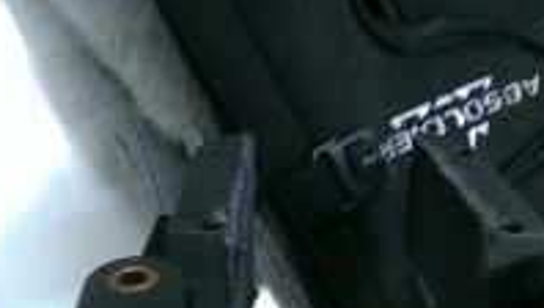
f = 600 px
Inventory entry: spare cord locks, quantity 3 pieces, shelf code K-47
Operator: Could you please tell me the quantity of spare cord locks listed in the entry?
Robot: 3 pieces
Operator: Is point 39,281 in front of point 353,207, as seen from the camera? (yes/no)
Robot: No
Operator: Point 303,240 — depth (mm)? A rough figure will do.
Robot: 119 mm
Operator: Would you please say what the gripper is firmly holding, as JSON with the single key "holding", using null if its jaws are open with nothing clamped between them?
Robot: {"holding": null}
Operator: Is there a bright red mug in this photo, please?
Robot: No, there is no bright red mug in the photo.
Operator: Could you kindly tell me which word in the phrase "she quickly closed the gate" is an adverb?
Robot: Quickly
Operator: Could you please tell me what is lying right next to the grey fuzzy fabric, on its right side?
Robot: A black item with white lettering lies right next to the grey fuzzy fabric.
